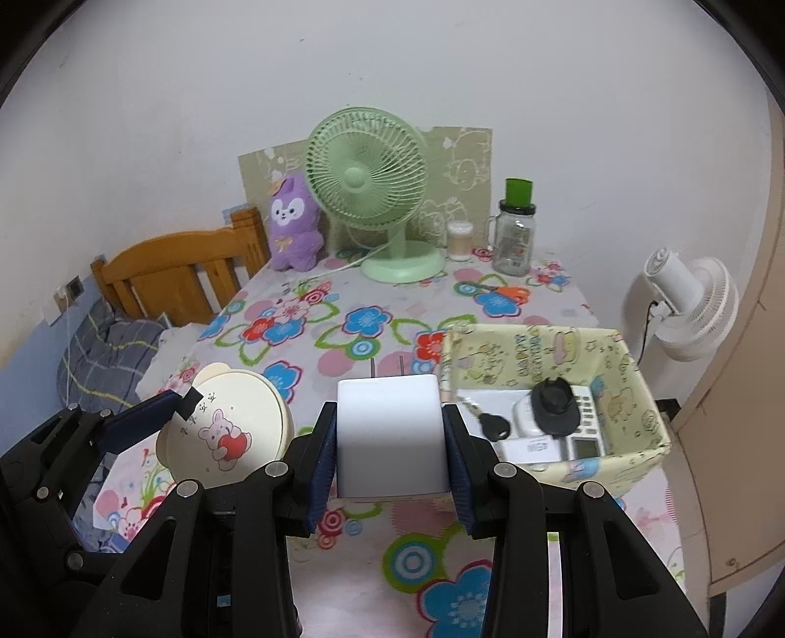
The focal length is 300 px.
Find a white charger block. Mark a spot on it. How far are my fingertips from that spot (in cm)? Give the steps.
Where the fingertips would meet: pixel (392, 419), depth ≈ 12.9 cm
White charger block: pixel (391, 428), depth ≈ 10.1 cm
Ahead = object depth - fingertip depth = 10.1 - 12.9 = -2.8 cm
Right of the fingertips ≈ -0.1 cm
Down from the fingertips ≈ -0.5 cm
Total distance = √(ahead² + right² + down²) = √((-2.8)² + (-0.1)² + (-0.5)²) = 2.8 cm
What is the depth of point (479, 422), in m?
0.299
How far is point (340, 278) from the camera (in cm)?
59.7
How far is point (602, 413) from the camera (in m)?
0.257
